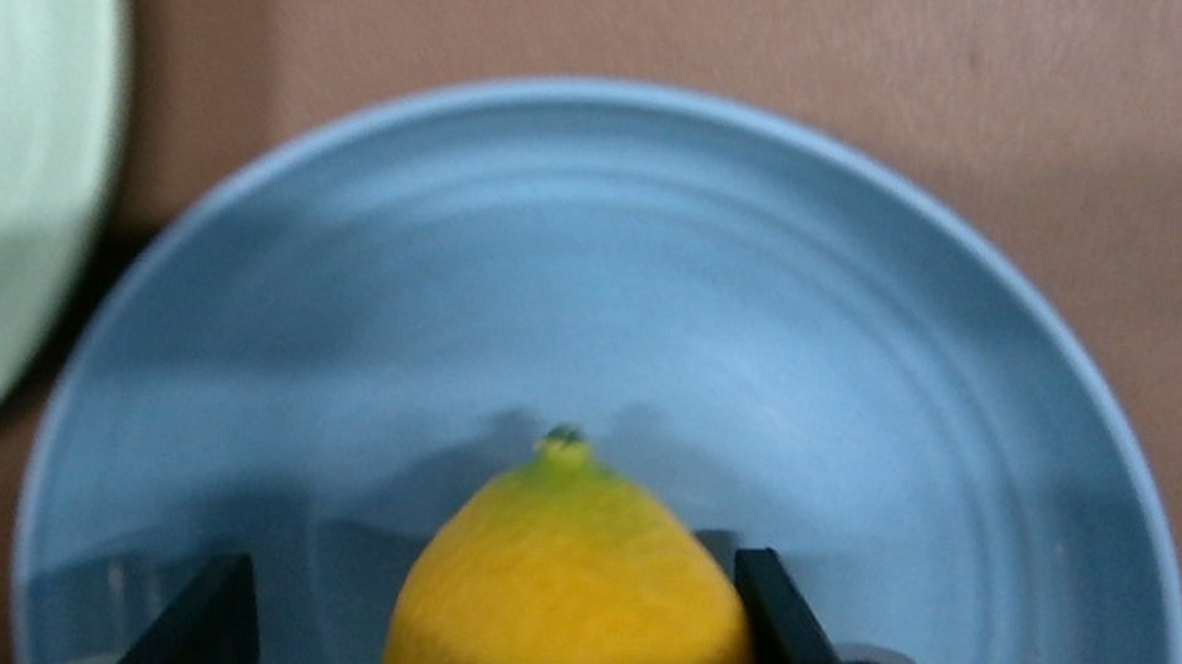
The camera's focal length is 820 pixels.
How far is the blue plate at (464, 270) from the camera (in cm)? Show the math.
Actual size ~ 18.4 cm
Edges: (44, 423), (1123, 420)
Apparent size = sqrt((1123 - 44)**2 + (423 - 420)**2) = 1079 px
Depth = focal length * actual size / apparent size = 820 * 18.4 / 1079 = 14.0 cm
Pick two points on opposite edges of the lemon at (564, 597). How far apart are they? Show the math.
Actual size ~ 5.2 cm
Edges: (399, 597), (738, 597)
Apparent size = 738 - 399 = 339 px
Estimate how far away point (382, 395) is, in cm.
15.4
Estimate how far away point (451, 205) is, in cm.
14.4
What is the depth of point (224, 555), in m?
0.147
